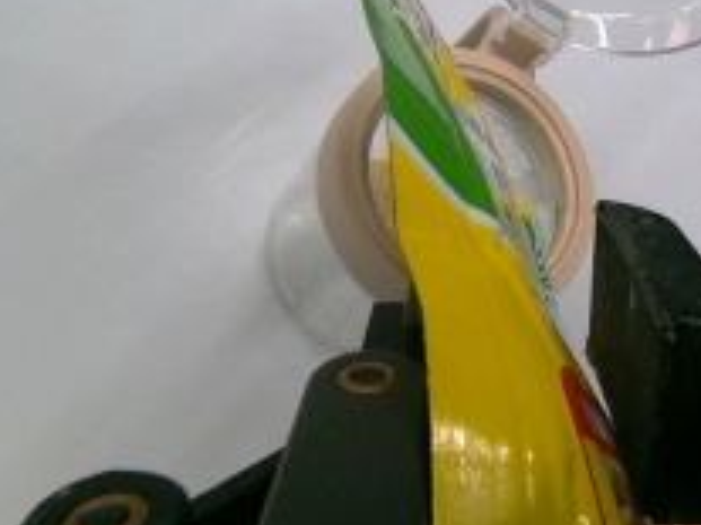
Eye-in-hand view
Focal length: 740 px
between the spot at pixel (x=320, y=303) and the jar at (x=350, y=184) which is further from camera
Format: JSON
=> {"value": "spot at pixel (x=320, y=303)"}
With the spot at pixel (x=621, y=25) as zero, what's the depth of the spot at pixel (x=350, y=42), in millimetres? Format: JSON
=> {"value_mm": 108}
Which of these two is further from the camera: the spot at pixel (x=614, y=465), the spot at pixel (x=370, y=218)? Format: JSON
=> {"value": "spot at pixel (x=370, y=218)"}
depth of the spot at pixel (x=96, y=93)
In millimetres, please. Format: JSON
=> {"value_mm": 271}
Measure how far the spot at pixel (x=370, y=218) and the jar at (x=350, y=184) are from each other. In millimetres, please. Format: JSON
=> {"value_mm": 10}
